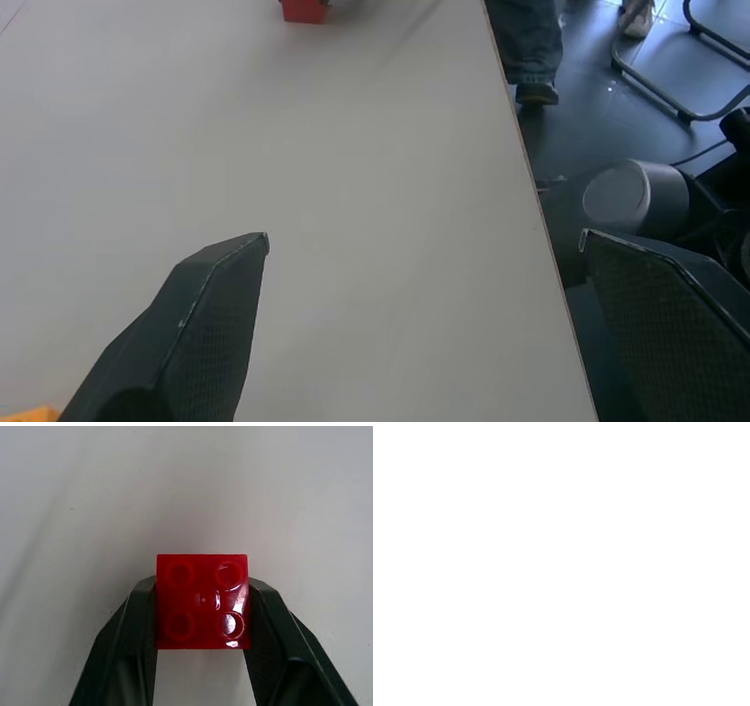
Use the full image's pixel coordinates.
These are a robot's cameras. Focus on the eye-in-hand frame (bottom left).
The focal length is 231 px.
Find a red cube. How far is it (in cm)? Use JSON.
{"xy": [201, 600], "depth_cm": 7.7}
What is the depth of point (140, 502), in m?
0.132
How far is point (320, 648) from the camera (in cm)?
6.1
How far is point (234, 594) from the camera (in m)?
0.078
